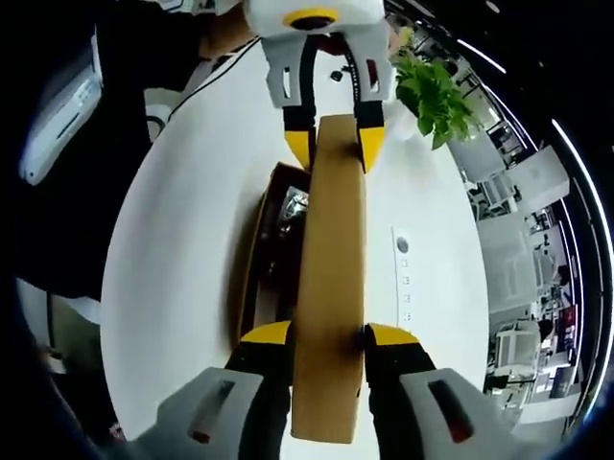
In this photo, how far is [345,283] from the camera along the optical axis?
0.401ft

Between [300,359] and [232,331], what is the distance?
0.208 metres

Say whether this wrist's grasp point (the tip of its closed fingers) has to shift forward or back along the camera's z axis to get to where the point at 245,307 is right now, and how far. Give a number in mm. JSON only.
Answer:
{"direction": "forward", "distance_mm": 93}

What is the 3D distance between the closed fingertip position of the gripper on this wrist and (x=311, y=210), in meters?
0.076

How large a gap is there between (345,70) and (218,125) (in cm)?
73.8

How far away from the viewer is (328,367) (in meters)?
0.099

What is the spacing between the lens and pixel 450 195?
697 mm

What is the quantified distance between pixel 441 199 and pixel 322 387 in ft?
2.415

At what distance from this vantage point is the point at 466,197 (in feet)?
2.645

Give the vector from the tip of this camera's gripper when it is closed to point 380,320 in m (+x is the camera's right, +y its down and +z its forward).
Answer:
(0.107, 0.117, 0.238)

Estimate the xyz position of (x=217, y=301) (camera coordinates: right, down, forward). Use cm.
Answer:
(-15.3, 10.0, 26.1)

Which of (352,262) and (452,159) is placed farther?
(452,159)

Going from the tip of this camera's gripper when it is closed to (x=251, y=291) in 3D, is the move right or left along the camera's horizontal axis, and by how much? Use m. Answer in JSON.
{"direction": "left", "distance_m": 0.095}

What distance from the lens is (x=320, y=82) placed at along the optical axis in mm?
580

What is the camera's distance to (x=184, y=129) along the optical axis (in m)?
0.315

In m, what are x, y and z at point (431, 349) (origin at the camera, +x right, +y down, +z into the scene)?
(0.282, 0.295, 0.399)

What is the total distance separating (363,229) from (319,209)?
3.4 cm

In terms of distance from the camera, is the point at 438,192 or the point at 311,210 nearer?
the point at 311,210

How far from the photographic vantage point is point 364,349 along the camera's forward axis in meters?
0.100

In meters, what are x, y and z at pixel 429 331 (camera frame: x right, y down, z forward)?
(0.272, 0.244, 0.414)

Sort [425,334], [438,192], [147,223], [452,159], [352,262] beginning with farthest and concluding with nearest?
1. [452,159]
2. [438,192]
3. [425,334]
4. [147,223]
5. [352,262]

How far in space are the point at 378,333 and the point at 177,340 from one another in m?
0.285

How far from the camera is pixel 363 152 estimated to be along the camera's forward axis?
0.529 ft

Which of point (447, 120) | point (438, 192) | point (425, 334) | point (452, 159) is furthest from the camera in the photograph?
point (452, 159)

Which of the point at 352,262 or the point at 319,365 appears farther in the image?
the point at 352,262

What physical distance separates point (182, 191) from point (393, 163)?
0.558 metres

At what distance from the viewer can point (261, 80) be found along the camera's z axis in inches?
18.33
